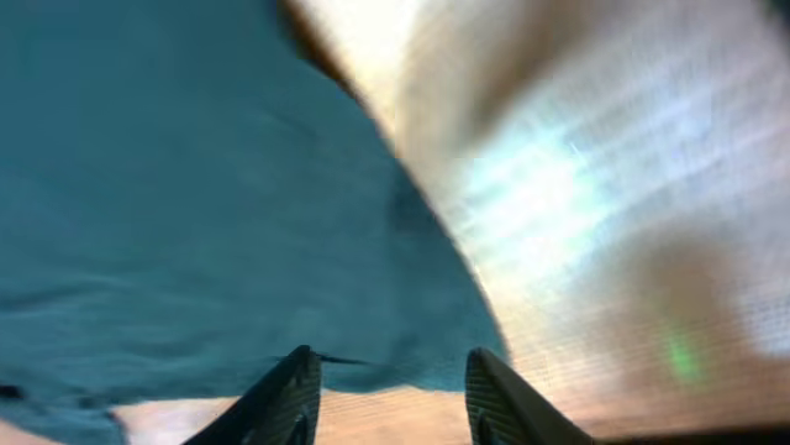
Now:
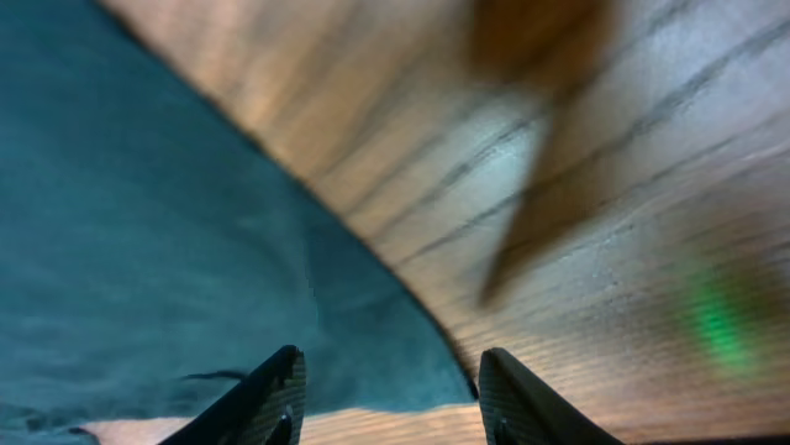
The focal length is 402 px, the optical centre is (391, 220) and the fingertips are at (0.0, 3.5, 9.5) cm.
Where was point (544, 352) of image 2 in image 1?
[560, 348]
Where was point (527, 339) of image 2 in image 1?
[550, 336]
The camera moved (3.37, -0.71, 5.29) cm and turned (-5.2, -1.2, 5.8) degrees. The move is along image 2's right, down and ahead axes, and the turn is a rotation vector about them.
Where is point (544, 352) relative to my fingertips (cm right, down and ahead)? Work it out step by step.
In image 1: (560, 348)
Lens distortion: small
Corrected for the turn = (560, 348) rotated by (5.2, 1.2, -5.8) degrees = (576, 292)
Parallax in y = 292 - 352 = -60 px
Pixels from centre = 292 - 220 = 72 px
Depth = (focal length * move down - pixels from centre * move ahead) / parallax = (402 * (-0.71) - 72 * 5.29) / (-60) = (-285.42 - 380.88) / (-60) = -666.3 / (-60) = 11.1 cm
Right of the camera = (x - centre x) * depth / focal length = (544 - 391) * 11.1 / 402 = 4.2 cm
Down from the camera = (y - centre y) * depth / focal length = (352 - 220) * 11.1 / 402 = 3.6 cm
Offset = (right, down, depth) - fingertips = (4.2, 3.6, 11.1) - (0.0, 3.5, 9.5) = (4.2, 0.1, 1.6) cm
Between the fingers? maybe
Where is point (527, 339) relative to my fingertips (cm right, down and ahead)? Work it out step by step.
In image 1: (550, 336)
Lens distortion: small
Corrected for the turn = (550, 336) rotated by (5.2, 1.2, -5.8) degrees = (566, 282)
Parallax in y = 282 - 339 = -57 px
Pixels from centre = 282 - 220 = 62 px
Depth = (focal length * move down - pixels from centre * move ahead) / parallax = (402 * (-0.71) - 62 * 5.29) / (-57) = (-285.42 - 327.98) / (-57) = -613.4 / (-57) = 10.8 cm
Right of the camera = (x - centre x) * depth / focal length = (527 - 391) * 10.8 / 402 = 3.7 cm
Down from the camera = (y - centre y) * depth / focal length = (339 - 220) * 10.8 / 402 = 3.2 cm
Offset = (right, down, depth) - fingertips = (3.7, 3.2, 10.8) - (0.0, 3.5, 9.5) = (3.7, -0.3, 1.3) cm
Between the fingers? maybe
